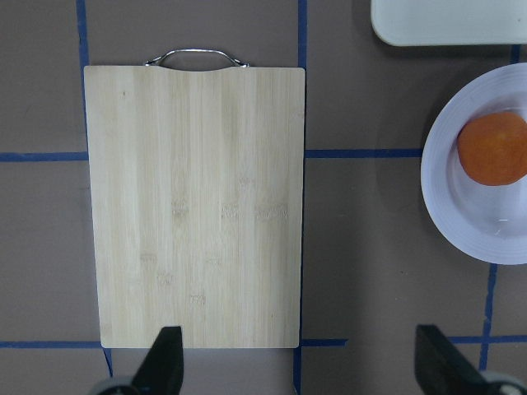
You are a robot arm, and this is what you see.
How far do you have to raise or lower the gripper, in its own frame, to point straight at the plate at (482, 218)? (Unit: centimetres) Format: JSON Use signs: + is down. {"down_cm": -0.5}
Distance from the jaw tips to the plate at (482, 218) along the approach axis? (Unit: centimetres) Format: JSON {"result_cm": 28.2}
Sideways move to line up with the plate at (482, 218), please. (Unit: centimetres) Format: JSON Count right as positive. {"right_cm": 23.8}
